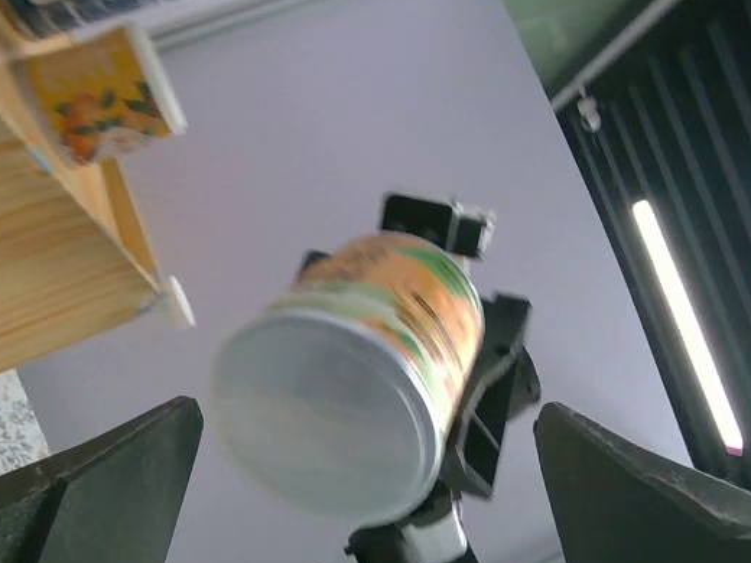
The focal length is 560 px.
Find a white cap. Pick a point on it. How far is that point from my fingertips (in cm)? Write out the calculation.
Where the fingertips would meet: at (360, 406), depth ≈ 14.9 cm
White cap: at (324, 412), depth ≈ 16.7 cm
Forward = object depth - fingertip depth = 16.7 - 14.9 = 1.8 cm
Right of the fingertips ≈ -1.1 cm
Down from the fingertips ≈ 0.4 cm
Total distance = sqrt(forward^2 + right^2 + down^2) = sqrt(1.8^2 + (-1.1)^2 + 0.4^2) = 2.1 cm
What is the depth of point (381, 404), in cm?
16.0
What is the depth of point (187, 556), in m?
0.87
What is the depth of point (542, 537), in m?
0.93
